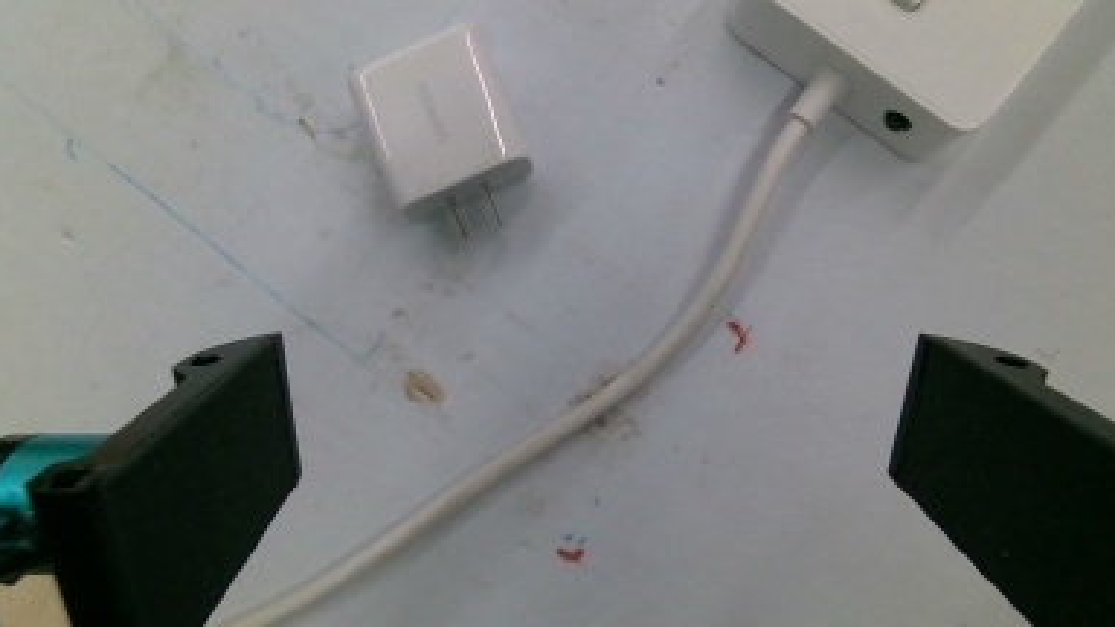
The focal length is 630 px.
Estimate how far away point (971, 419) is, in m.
0.084
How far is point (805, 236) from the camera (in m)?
0.218
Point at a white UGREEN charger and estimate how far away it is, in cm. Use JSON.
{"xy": [933, 59], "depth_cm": 18.7}
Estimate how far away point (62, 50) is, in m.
0.242
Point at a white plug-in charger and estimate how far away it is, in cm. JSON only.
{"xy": [428, 94], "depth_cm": 20.3}
